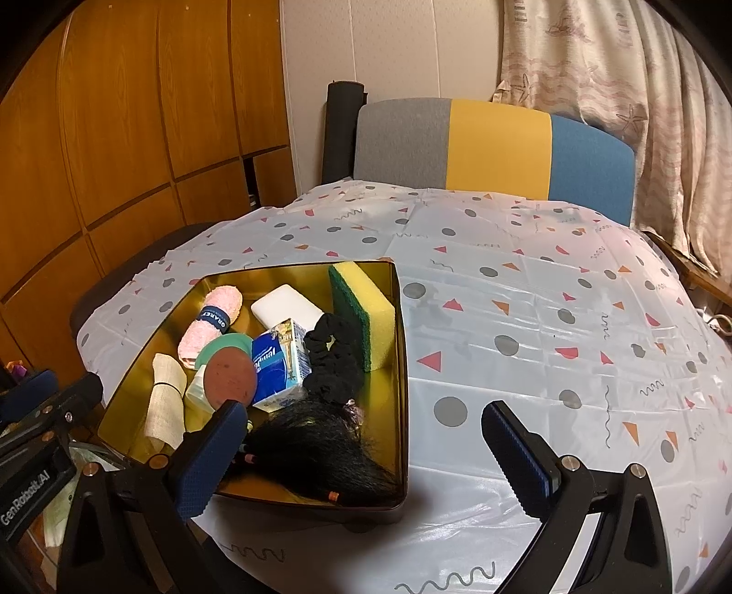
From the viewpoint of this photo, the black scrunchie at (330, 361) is 9in away.
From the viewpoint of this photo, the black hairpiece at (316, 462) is 7in away.
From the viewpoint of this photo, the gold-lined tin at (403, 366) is 8in away.
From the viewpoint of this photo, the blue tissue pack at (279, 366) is 9in away.
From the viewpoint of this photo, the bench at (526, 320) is 13in away.
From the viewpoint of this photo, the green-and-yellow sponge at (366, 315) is 9in away.
